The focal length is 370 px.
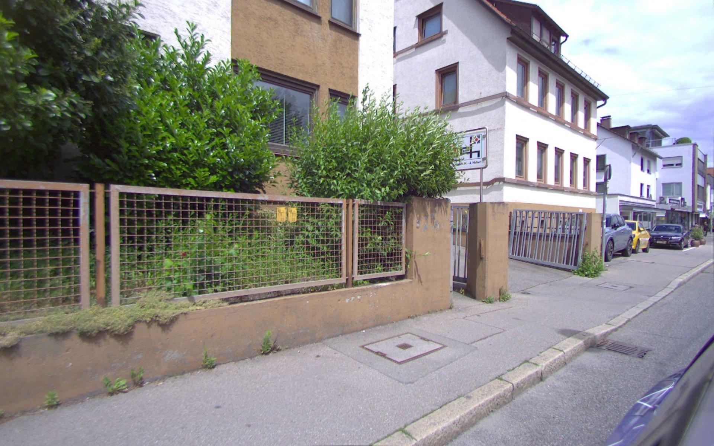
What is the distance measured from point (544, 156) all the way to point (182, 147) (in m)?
15.0

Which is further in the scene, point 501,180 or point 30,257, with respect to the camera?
point 501,180

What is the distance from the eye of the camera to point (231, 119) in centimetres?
442

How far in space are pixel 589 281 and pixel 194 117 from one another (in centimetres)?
916

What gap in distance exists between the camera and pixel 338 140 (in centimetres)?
504

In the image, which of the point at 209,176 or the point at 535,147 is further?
the point at 535,147

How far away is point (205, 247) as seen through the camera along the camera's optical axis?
396cm

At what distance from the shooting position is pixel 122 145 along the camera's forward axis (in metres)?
3.56

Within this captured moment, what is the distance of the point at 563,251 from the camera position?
35.6ft

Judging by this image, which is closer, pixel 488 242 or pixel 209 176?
pixel 209 176

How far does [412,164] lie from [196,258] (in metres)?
3.20

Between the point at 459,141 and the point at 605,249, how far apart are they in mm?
6823

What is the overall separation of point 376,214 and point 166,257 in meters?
2.47

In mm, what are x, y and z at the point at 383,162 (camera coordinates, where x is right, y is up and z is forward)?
(407, 688, 4741)

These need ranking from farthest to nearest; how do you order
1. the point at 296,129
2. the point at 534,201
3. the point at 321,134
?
the point at 534,201, the point at 321,134, the point at 296,129

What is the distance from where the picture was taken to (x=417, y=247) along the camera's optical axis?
5027mm

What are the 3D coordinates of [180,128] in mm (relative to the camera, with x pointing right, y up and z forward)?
(-1974, 1003, 4253)

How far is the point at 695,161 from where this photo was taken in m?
44.4

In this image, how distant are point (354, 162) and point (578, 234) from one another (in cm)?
814

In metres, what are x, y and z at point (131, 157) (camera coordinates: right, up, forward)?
(-2.23, 0.60, 3.73)

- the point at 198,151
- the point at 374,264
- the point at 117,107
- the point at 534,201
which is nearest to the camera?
the point at 117,107

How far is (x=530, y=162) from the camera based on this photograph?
1409 cm

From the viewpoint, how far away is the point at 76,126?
3379 mm
